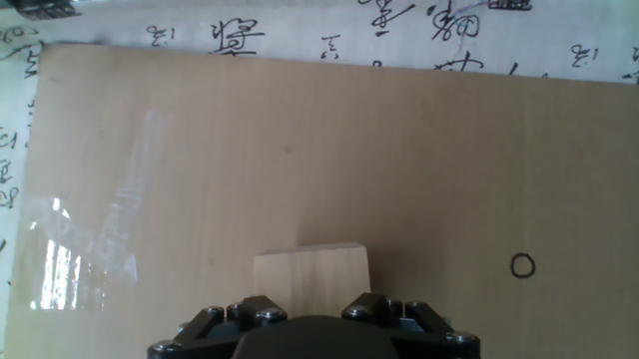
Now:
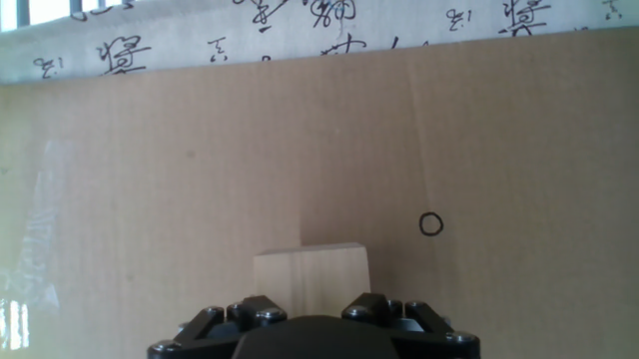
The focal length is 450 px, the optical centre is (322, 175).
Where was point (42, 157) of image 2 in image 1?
[141, 126]
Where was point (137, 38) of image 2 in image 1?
[253, 22]
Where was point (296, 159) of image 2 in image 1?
[392, 172]
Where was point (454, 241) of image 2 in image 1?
[542, 286]
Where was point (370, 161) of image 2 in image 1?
[469, 188]
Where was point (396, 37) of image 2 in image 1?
[516, 63]
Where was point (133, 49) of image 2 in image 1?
[246, 32]
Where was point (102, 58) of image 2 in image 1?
[214, 36]
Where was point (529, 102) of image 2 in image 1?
out of view
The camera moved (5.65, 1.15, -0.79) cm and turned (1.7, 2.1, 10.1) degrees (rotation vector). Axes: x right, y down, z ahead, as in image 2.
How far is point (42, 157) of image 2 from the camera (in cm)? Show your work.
Same point in image 1: (141, 126)
Lens distortion: small
With the camera's turn undone = (141, 126) rotated by (-1.7, -2.1, -10.1) degrees = (117, 173)
Parallax in x = 117 − 42 = 75 px
Pixels from centre = 117 − 322 = -205 px
Depth = (focal length × move right − pixels from centre × move ahead) ÷ parallax = (450 × 5.65 − (-205) × (-0.79)) ÷ 75 = (2542.5 − 161.95) ÷ 75 = 2380.55 ÷ 75 = 31.7 cm
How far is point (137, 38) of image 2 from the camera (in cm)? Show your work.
Same point in image 1: (253, 22)
Lens distortion: small
With the camera's turn undone = (253, 22) rotated by (-1.7, -2.1, -10.1) degrees = (212, 51)
Parallax in x = 212 − 137 = 75 px
Pixels from centre = 212 − 322 = -110 px
Depth = (focal length × move right − pixels from centre × move ahead) ÷ parallax = (450 × 5.65 − (-110) × (-0.79)) ÷ 75 = (2542.5 − 86.9) ÷ 75 = 2455.6 ÷ 75 = 32.7 cm
